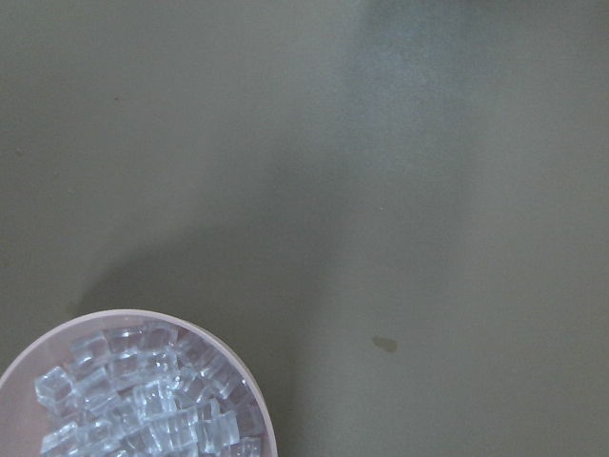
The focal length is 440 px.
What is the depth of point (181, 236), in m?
0.390
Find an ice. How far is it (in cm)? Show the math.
Pixel: (60, 443)
Opposite edges: (43, 439), (77, 439)
Apparent span = 77 - 43 = 34 px
Actual span ≈ 2.5 cm
Depth = focal length × actual span / apparent span = 440 × 2.5 / 34 = 32.4 cm
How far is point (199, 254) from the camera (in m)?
0.389
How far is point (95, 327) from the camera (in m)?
0.319
